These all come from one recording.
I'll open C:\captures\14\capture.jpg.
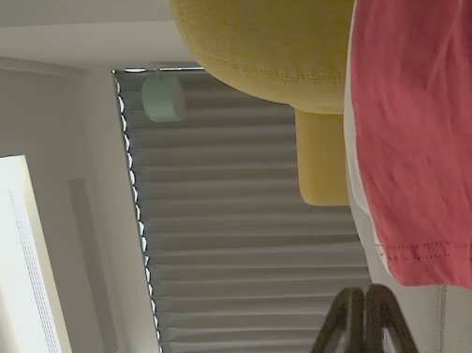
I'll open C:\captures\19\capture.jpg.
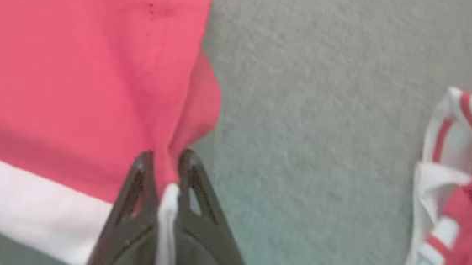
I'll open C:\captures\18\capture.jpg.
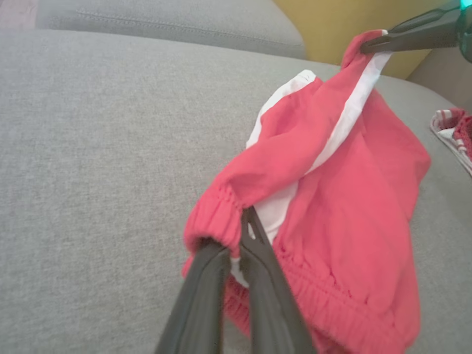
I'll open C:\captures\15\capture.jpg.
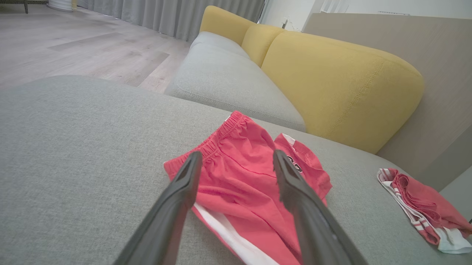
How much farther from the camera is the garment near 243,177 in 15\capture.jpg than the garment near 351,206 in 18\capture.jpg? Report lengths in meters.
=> 0.07m
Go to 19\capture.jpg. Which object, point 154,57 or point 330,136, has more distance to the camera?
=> point 330,136
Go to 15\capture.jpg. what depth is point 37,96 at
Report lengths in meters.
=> 0.27m
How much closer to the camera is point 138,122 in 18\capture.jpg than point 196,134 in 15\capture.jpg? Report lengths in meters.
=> 0.12m
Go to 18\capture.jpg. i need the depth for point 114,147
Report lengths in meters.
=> 0.17m
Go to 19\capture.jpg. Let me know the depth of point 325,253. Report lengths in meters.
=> 0.16m
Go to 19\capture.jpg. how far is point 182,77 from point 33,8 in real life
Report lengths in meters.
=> 0.06m
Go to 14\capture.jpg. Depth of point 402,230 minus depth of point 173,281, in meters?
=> -3.99m
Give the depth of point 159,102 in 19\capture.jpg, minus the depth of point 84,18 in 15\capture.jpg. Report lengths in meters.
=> -2.14m
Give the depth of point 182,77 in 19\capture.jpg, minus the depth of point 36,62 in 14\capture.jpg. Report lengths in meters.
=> -3.29m
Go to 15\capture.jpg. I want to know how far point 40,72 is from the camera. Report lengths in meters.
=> 0.97m
